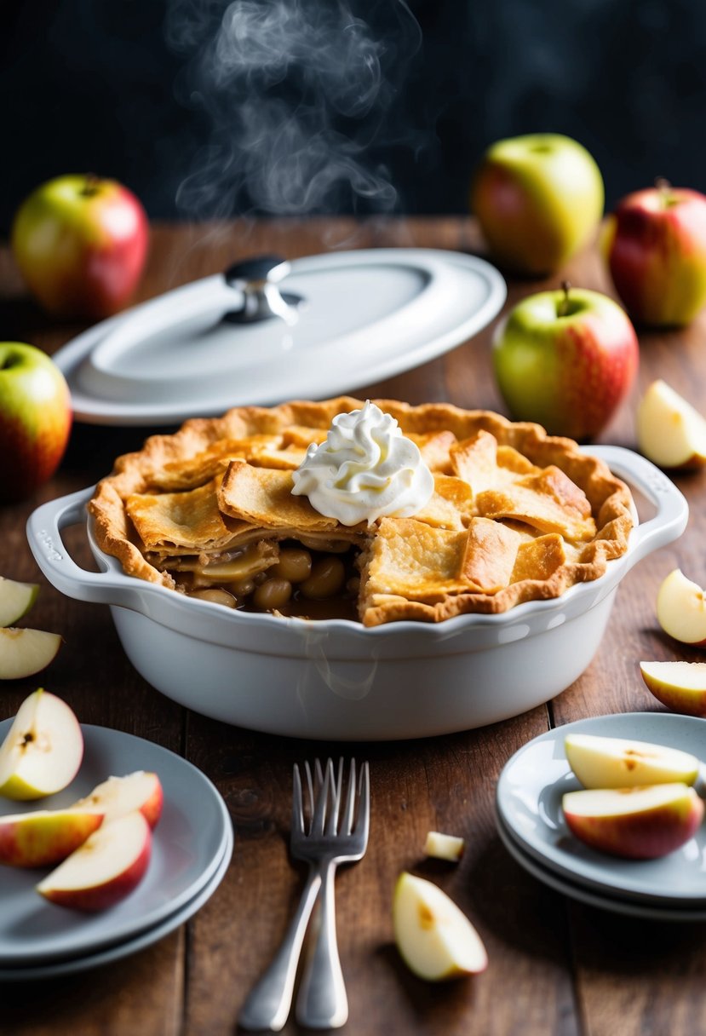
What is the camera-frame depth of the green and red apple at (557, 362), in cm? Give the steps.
Edges: (565, 283), (565, 437)
Actual size parallel to the image plane: about 8.0 cm
Size in the image = 437 - 283 = 154 px
Focal length: about 1880 px
Depth = focal length * actual size / size in the image = 1880 * 8.0 / 154 = 97.7 cm
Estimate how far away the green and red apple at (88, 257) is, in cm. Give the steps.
Edges: (79, 175), (79, 320)
Actual size parallel to the image plane: about 8.7 cm
Size in the image = 320 - 175 = 145 px
Depth = focal length * actual size / size in the image = 1880 * 8.7 / 145 = 112.8 cm
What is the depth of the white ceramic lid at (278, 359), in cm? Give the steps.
Edges: (56, 365), (505, 288)
Actual size parallel to the image plane: about 24.2 cm
Size in the image = sqrt((505 - 56)^2 + (365 - 288)^2) = 456 px
Depth = focal length * actual size / size in the image = 1880 * 24.2 / 456 = 99.8 cm
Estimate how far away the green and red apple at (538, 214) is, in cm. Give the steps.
Edges: (539, 134), (539, 277)
Actual size parallel to the image plane: about 9.0 cm
Size in the image = 277 - 134 = 143 px
Depth = focal length * actual size / size in the image = 1880 * 9.0 / 143 = 118.3 cm
